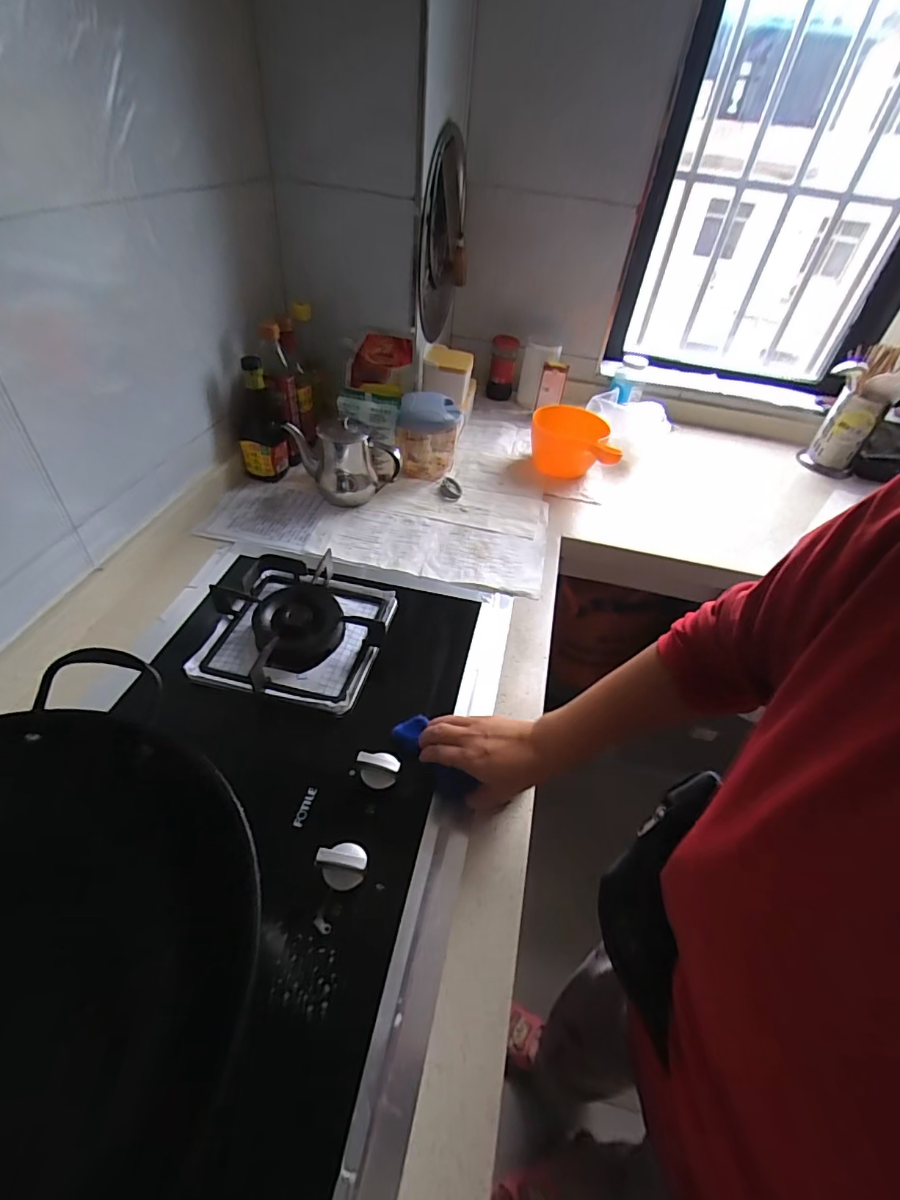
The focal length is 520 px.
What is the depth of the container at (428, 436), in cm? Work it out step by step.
Endpoints: (428, 392), (428, 481)
True size ≈ 16.7 cm
Size in the image = 481 − 392 = 89 px
Distance from the camera = focal length × true size ÷ size in the image = 520 × 16.7 ÷ 89 = 97.6 cm
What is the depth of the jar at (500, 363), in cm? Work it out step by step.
Endpoints: (508, 334), (498, 401)
True size ≈ 16.3 cm
Size in the image = √((508 − 498)² + (401 − 334)²) = 68 px
Distance from the camera = focal length × true size ÷ size in the image = 520 × 16.3 ÷ 68 = 124.6 cm
